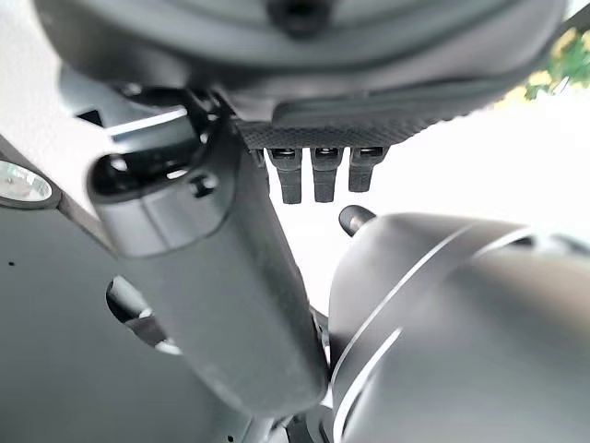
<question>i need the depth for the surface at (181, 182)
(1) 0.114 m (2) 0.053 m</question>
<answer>(2)</answer>
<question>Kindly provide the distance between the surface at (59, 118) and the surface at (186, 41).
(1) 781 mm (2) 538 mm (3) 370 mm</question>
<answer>(1)</answer>
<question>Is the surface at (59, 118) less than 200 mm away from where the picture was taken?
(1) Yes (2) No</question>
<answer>(2)</answer>
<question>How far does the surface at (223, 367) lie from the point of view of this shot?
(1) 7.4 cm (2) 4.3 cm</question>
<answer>(1)</answer>
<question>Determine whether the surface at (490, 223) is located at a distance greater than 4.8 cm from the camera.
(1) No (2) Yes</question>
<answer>(2)</answer>
